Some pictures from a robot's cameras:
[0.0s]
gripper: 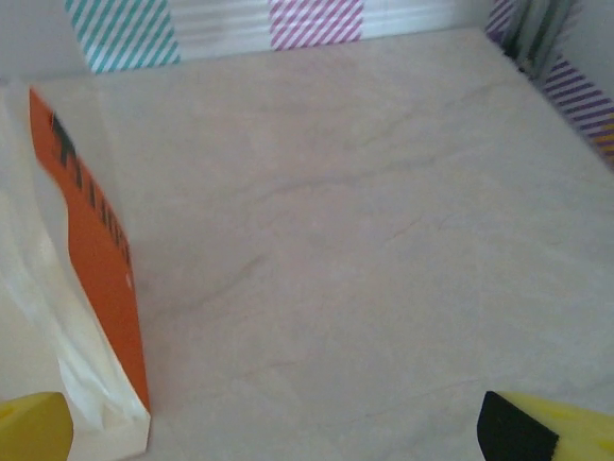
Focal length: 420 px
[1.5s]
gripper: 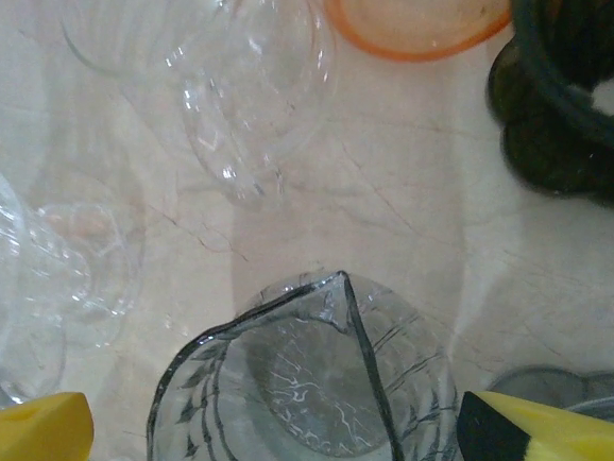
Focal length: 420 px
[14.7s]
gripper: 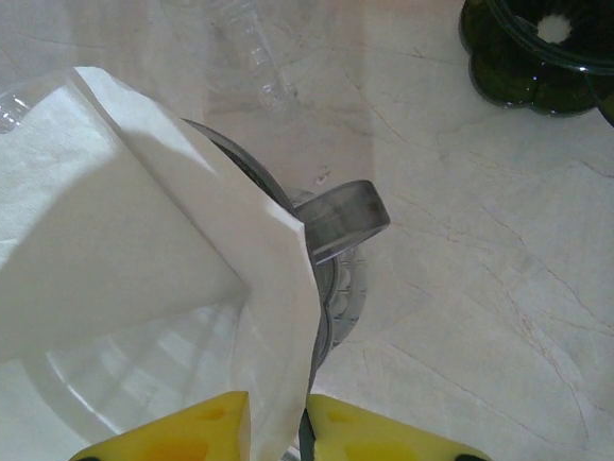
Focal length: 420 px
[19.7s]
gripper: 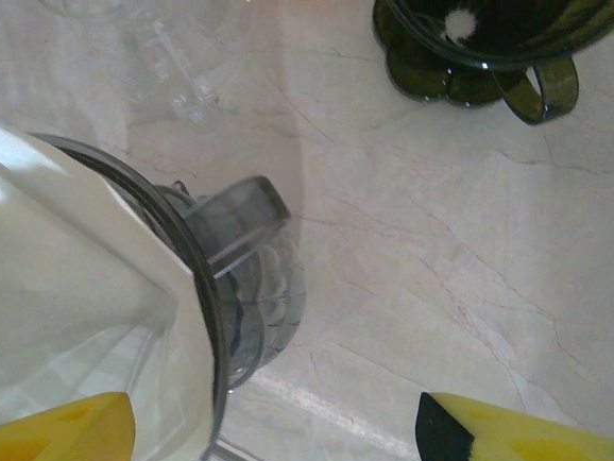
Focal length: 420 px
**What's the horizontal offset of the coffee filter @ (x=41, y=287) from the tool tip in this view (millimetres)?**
Left: 65 mm

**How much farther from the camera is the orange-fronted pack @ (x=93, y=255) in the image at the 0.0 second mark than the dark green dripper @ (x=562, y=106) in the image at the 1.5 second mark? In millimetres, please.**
75 mm

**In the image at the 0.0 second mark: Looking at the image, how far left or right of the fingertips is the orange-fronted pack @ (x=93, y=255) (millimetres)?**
Left: 79 mm

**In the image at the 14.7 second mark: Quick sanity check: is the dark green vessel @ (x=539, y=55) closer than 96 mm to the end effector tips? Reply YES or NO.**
NO

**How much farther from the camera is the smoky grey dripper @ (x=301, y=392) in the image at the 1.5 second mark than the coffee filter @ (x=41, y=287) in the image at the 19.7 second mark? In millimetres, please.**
84 mm

